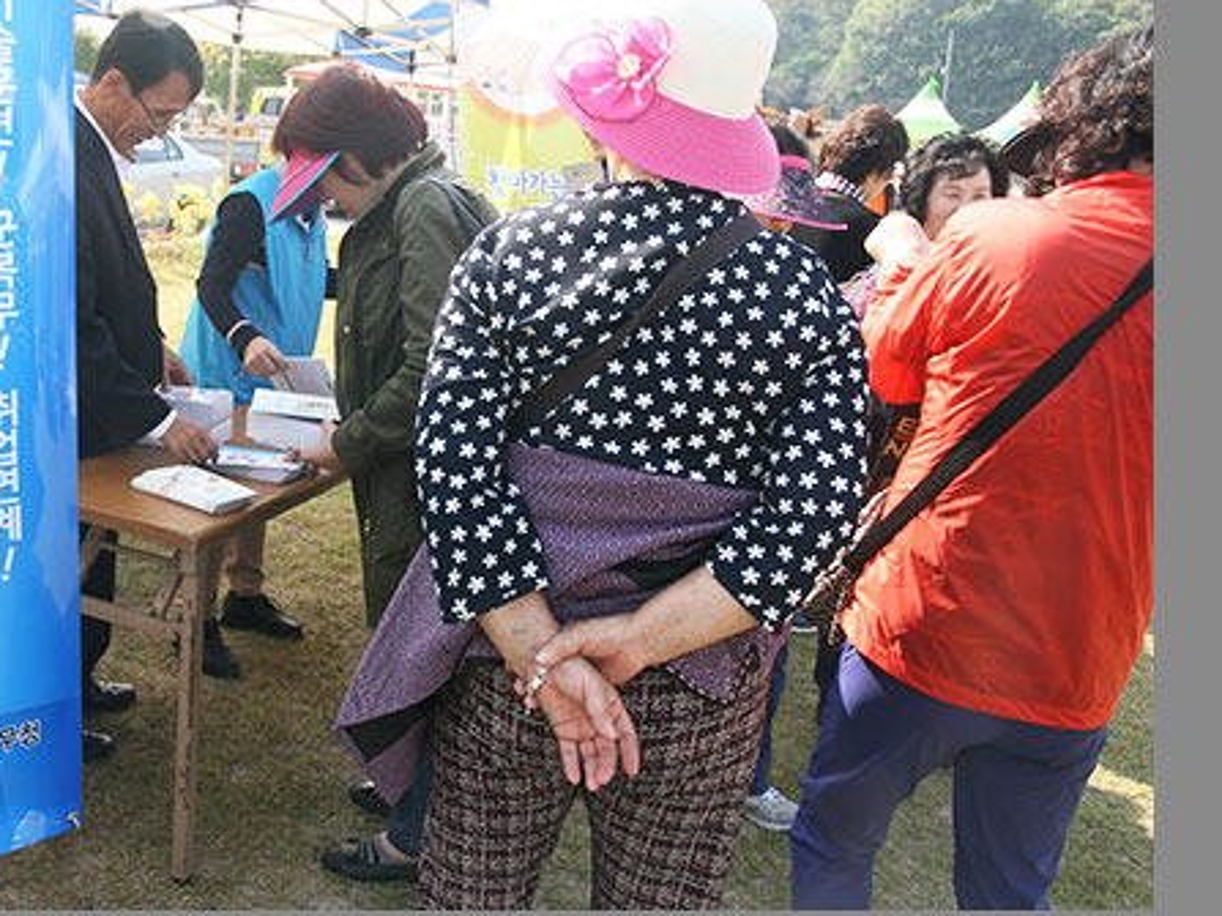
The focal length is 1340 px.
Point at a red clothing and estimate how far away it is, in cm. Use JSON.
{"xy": [1045, 485], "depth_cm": 185.6}
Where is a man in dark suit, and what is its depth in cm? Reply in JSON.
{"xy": [124, 302], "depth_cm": 263.6}
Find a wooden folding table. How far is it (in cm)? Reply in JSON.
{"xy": [179, 572], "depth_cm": 239.0}
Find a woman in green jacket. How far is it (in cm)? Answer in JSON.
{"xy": [378, 291], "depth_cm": 245.9}
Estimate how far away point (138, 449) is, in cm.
272.7
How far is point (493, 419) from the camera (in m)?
1.649
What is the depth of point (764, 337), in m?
1.614
